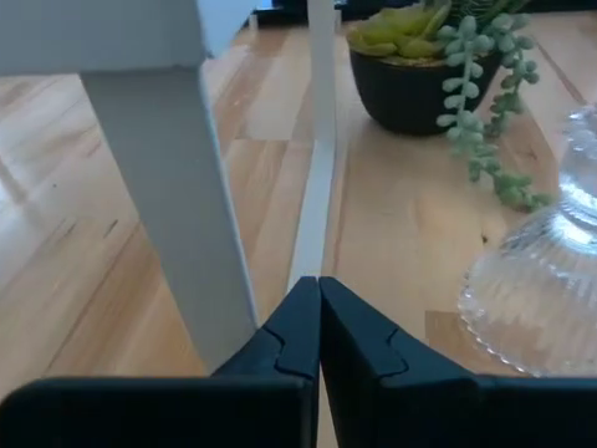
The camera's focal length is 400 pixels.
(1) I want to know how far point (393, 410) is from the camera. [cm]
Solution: 5.3
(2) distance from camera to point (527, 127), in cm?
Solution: 30.3
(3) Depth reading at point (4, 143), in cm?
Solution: 34.8
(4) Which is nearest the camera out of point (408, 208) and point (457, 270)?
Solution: point (457, 270)
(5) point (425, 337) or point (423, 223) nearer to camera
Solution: point (425, 337)
